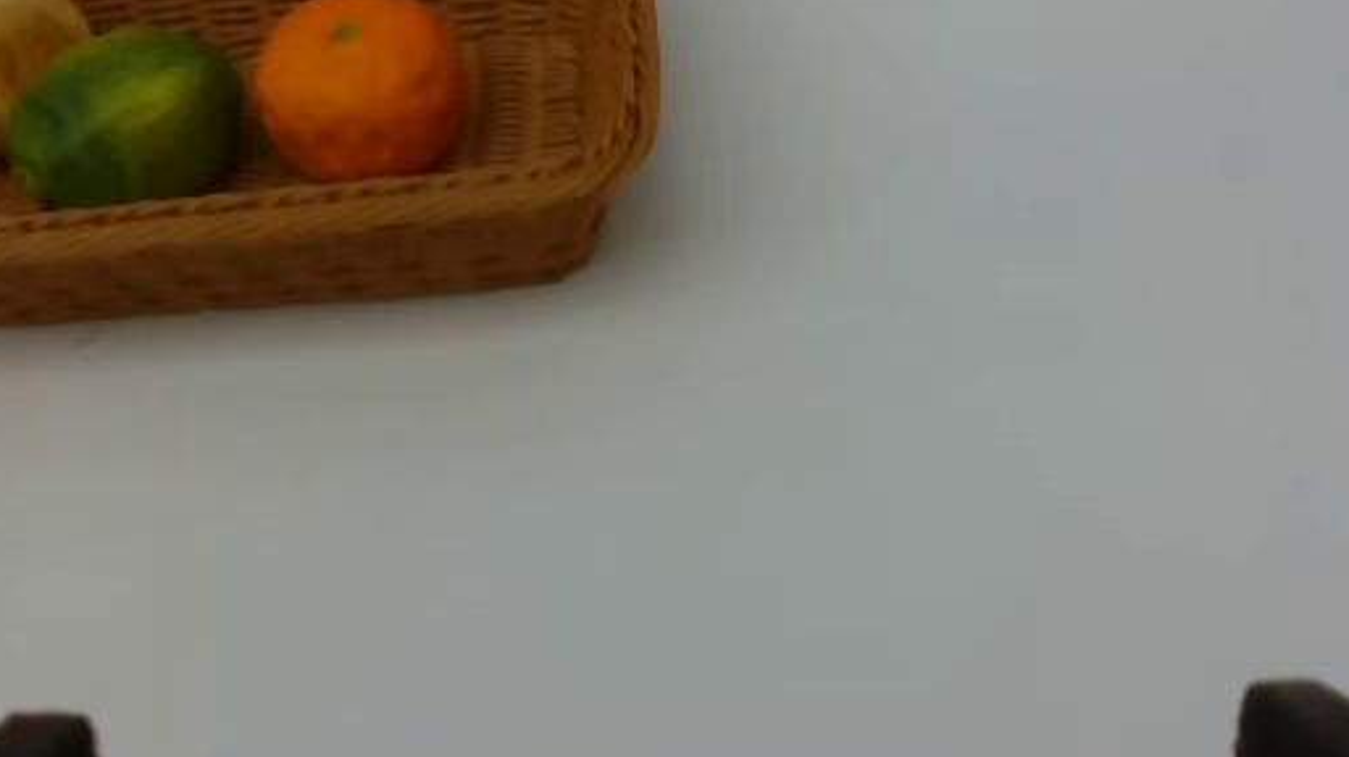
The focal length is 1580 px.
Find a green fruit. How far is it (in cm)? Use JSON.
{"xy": [132, 116], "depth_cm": 52.2}
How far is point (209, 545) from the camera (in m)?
0.479
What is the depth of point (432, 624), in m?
0.450
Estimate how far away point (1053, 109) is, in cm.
57.5
